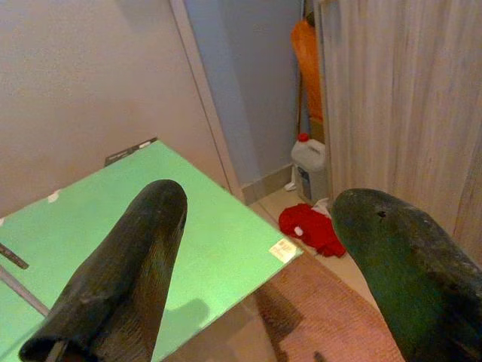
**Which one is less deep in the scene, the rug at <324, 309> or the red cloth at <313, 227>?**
The rug is in front.

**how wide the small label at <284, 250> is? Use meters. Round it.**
Approximately 0.03 meters.

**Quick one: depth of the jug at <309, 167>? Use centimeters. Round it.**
Roughly 106 centimeters from the viewpoint.

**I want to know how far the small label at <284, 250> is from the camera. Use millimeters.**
About 372 millimeters.

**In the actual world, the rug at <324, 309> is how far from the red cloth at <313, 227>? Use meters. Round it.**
0.29 meters or so.

